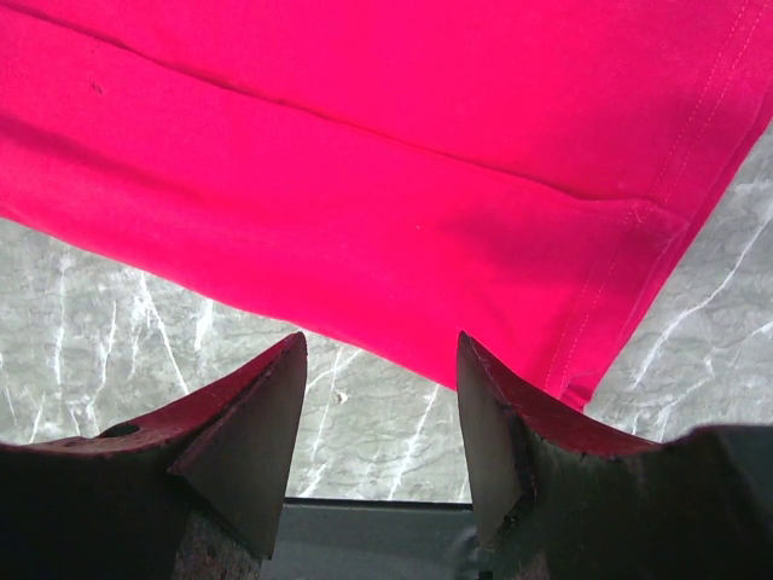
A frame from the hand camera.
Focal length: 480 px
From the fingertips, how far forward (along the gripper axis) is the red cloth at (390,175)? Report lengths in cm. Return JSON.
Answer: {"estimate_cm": 9}
